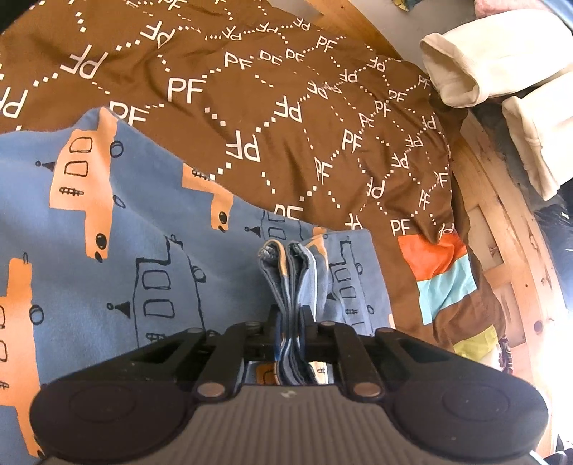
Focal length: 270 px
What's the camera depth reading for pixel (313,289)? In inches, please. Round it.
roughly 6 in
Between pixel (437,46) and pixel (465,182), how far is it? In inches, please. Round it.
roughly 13 in
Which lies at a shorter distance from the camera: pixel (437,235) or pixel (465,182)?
pixel (437,235)
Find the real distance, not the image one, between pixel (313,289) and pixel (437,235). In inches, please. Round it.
roughly 11 in
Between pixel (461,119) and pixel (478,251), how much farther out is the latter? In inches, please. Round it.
roughly 3 in
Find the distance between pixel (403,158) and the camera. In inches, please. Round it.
roughly 13 in
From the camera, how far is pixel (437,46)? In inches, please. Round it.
roughly 11 in
